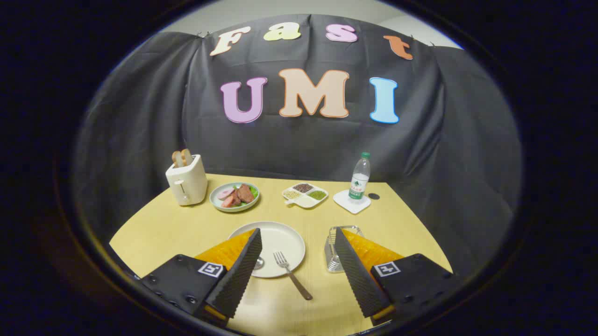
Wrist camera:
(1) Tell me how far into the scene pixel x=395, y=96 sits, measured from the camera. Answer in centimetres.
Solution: 62.3 cm
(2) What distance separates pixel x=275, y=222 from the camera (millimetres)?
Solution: 428 mm
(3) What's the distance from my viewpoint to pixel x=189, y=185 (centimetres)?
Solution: 47.0 cm
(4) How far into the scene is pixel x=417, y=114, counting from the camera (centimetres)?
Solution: 63.0 cm
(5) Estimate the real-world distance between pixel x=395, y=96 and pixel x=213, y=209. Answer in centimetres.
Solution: 108.7 cm
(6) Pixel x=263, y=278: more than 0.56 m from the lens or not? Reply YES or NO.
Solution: NO
